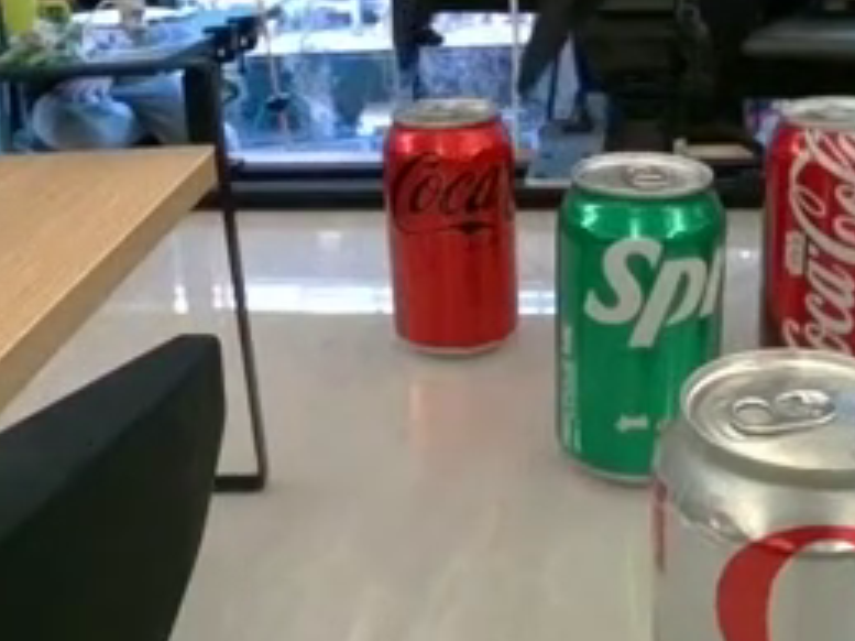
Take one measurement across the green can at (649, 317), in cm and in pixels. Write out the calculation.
Actual span ≈ 6.1 cm
Endpoints: (559, 317), (721, 317)
Span in the image = 721 − 559 = 162 px
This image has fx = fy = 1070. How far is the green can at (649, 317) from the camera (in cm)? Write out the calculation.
Distance = focal length × actual span ÷ span in the image = 1070 × 6.1 ÷ 162 = 40.3 cm
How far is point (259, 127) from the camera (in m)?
3.426
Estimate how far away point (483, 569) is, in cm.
38.1
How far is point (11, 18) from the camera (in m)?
2.330
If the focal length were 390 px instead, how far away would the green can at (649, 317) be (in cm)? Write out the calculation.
Distance = focal length × actual span ÷ span in the image = 390 × 6.1 ÷ 162 = 14.7 cm
